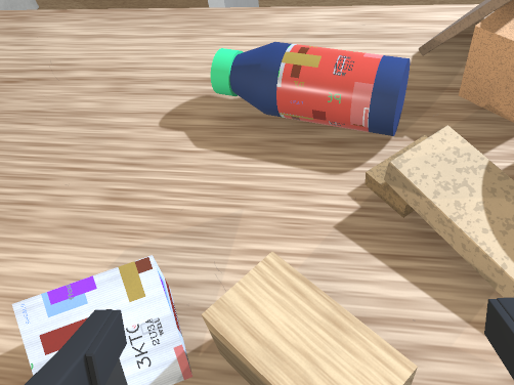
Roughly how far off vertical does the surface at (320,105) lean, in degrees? 10
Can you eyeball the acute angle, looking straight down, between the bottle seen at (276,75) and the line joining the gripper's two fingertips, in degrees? 20
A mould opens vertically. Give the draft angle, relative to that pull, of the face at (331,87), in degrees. 40
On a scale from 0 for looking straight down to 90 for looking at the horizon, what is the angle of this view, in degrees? 41
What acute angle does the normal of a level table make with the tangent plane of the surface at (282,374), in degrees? 90
